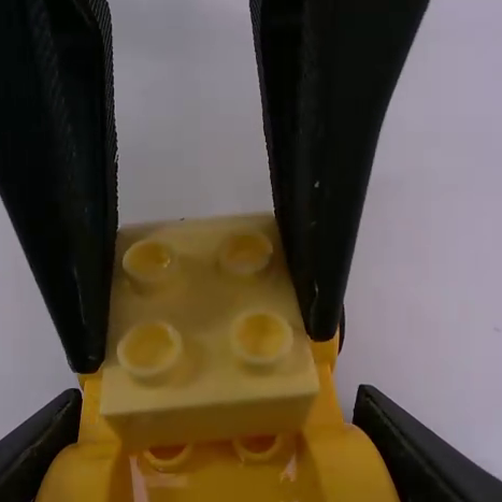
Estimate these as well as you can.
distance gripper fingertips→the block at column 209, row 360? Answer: The fingertips are 30mm from the block at column 209, row 360.
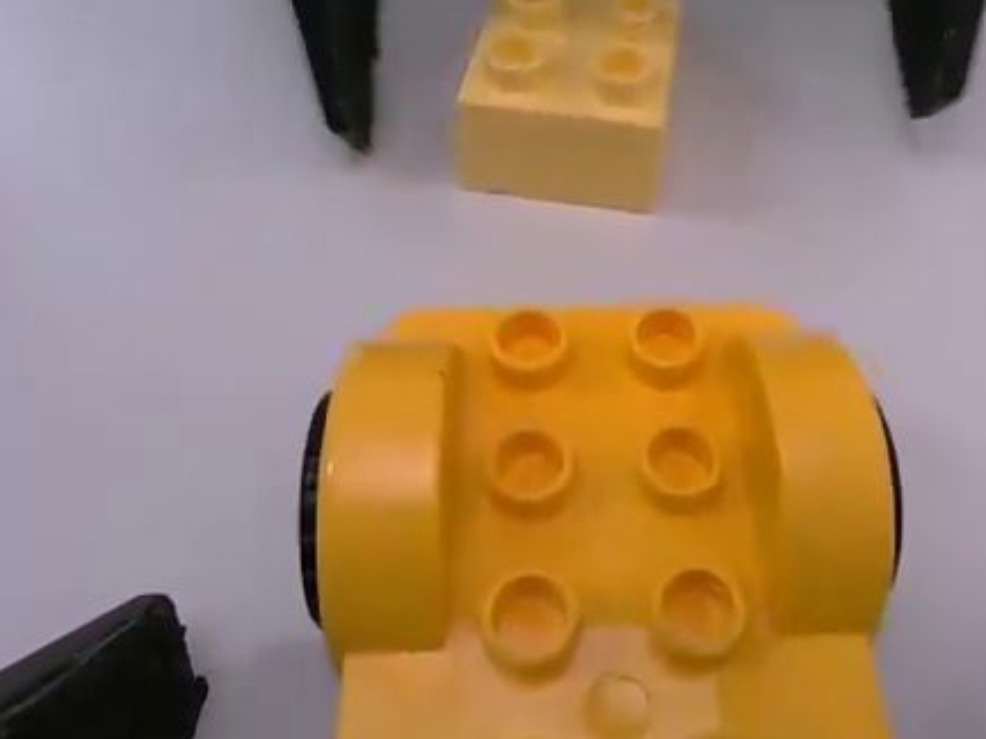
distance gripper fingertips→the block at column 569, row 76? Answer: The fingertips are 85mm from the block at column 569, row 76.
